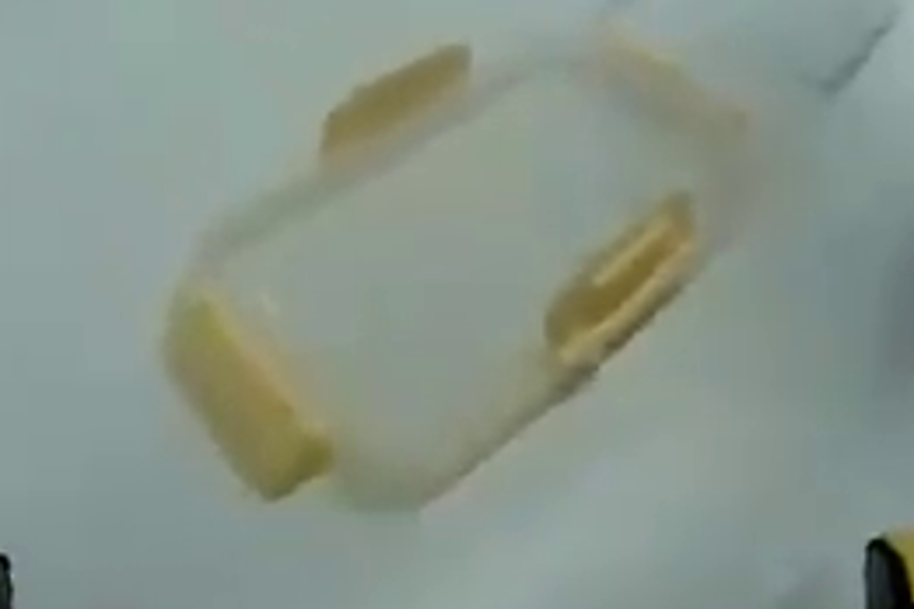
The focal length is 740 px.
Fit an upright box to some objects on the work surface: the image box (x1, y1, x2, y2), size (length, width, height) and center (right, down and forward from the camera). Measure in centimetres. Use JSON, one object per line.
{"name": "clear plastic container lid", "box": [165, 32, 756, 508], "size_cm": [21.0, 11.4, 3.2], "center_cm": [1.3, -3.3, 21.9]}

